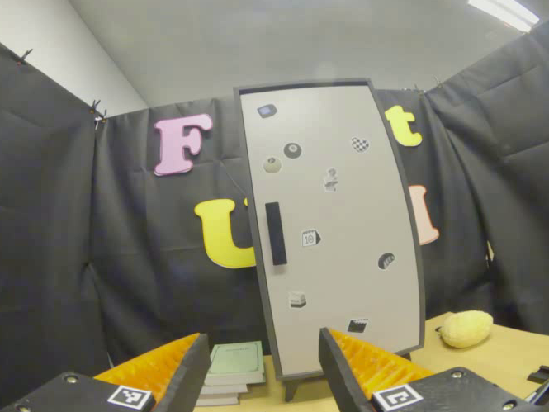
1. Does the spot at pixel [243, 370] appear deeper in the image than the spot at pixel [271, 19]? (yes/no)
No.
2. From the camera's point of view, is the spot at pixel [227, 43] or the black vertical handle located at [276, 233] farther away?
spot at pixel [227, 43]
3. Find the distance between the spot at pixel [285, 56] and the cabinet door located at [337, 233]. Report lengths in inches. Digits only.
105.5
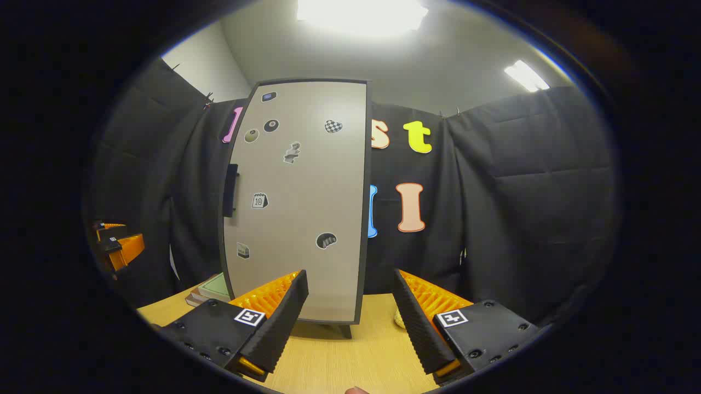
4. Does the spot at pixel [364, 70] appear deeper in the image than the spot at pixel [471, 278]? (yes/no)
Yes.
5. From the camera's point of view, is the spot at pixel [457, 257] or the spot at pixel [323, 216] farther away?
spot at pixel [457, 257]
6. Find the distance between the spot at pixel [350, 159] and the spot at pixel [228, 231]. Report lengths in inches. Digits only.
15.0
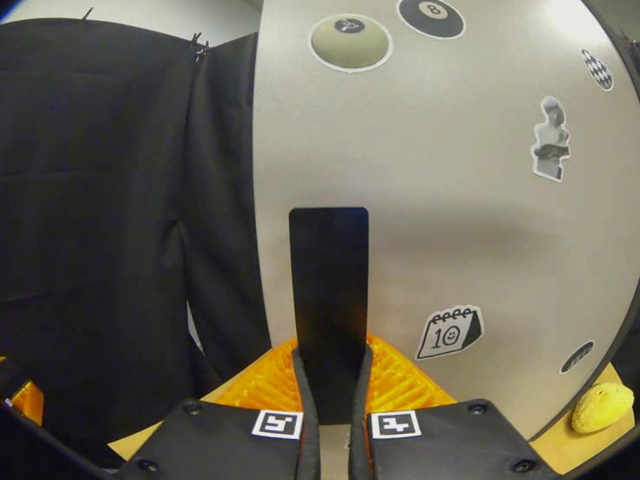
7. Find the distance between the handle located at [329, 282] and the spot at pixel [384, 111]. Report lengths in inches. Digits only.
4.0
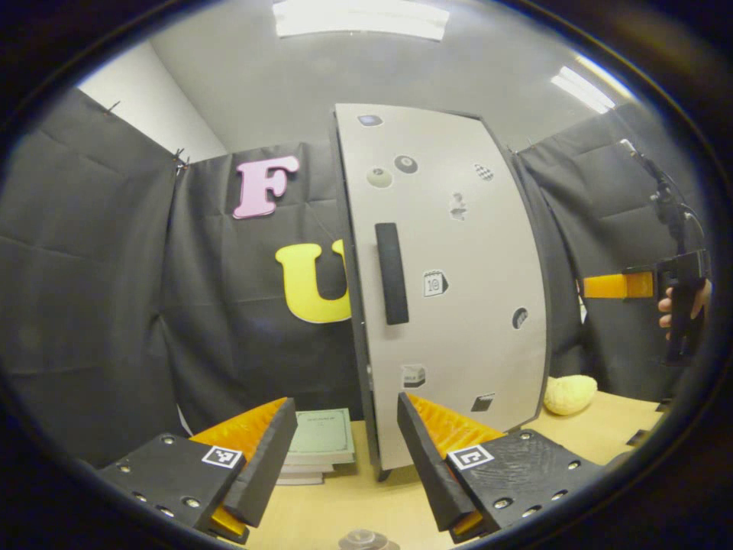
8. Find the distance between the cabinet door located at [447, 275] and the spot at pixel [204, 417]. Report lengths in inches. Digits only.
45.7
